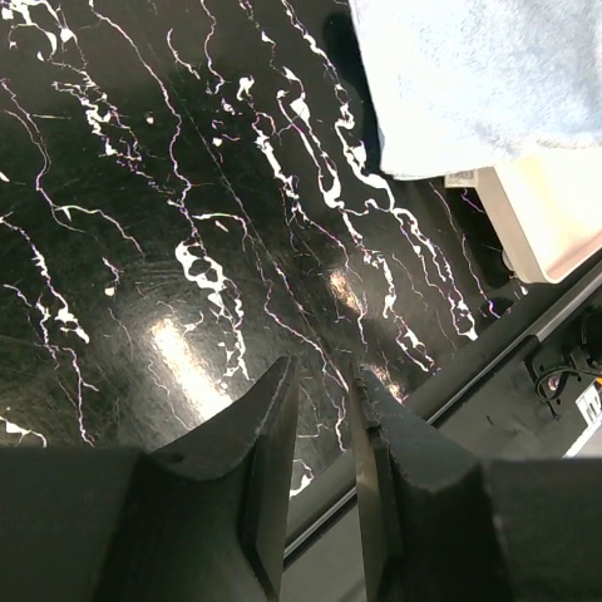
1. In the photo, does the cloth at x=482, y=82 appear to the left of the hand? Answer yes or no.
No.
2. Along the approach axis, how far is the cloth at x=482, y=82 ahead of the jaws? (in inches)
12.3 inches ahead.
